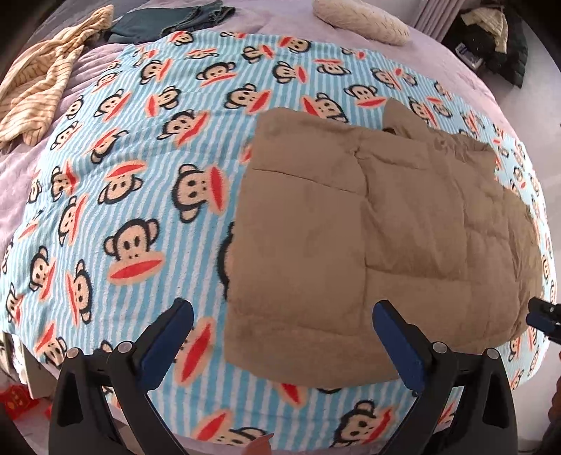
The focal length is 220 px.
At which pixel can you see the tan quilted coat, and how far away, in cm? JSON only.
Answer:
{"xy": [379, 224], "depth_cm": 16.6}

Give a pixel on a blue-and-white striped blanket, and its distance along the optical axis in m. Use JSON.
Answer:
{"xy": [140, 195], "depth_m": 0.229}

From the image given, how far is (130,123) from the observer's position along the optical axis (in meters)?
0.259

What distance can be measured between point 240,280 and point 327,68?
1.473 feet

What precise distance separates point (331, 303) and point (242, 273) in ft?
0.231

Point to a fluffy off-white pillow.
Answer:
[361, 21]

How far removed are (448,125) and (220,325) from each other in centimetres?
57.9

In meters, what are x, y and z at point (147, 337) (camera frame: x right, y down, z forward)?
(-0.053, 0.039, 0.067)

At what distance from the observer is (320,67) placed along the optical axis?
0.339 m

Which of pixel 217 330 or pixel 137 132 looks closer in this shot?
pixel 217 330

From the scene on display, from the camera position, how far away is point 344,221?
16.7 centimetres

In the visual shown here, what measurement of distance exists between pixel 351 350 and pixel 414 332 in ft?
0.308

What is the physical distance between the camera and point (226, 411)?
15.5cm

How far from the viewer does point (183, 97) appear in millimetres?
285

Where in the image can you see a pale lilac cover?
(21, 174)

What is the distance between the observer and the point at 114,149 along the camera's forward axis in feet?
0.793

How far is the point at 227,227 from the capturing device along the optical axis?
0.749 ft

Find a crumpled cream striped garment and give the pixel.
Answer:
[46,83]

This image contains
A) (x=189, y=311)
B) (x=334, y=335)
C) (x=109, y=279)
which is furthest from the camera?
(x=109, y=279)

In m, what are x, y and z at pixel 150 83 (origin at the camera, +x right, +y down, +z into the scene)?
(-0.262, -0.309, 0.286)

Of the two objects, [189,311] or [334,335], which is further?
[334,335]

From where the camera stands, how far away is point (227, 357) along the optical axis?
0.157 meters
